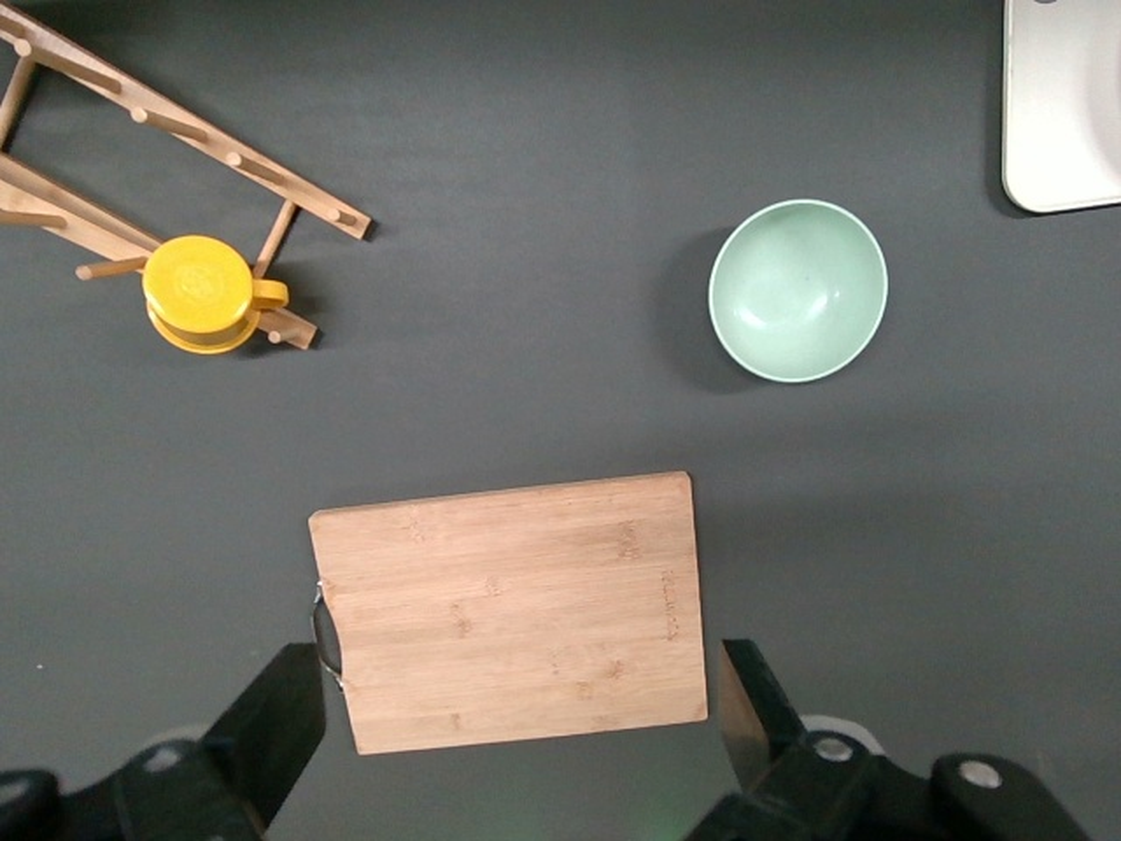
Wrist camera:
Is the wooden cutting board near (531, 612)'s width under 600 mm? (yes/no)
yes
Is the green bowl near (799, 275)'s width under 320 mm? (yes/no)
yes
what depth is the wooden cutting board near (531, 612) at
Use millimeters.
602 mm
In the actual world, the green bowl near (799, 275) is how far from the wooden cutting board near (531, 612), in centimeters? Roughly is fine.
36 cm
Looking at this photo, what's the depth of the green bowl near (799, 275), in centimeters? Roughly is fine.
54 cm
